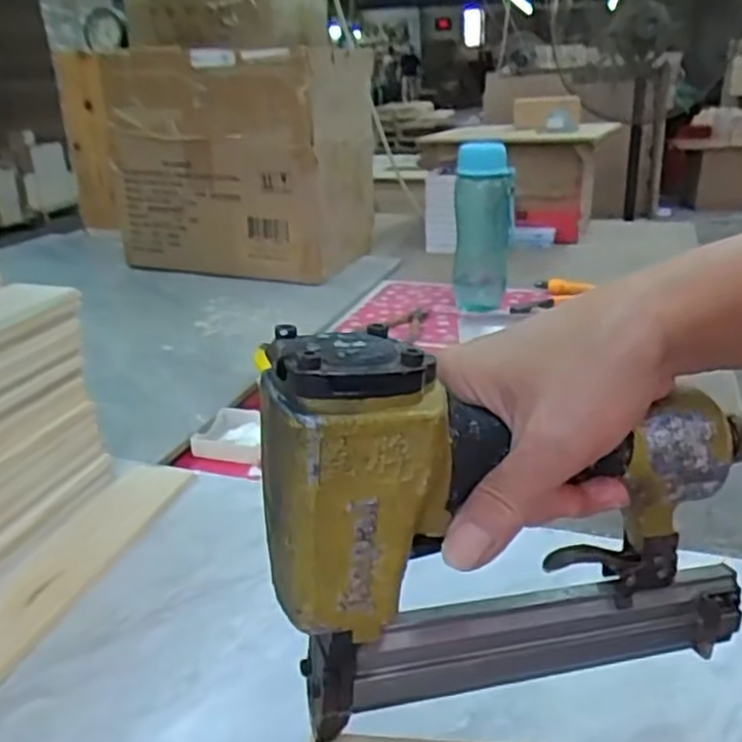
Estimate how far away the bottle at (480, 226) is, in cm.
105.3
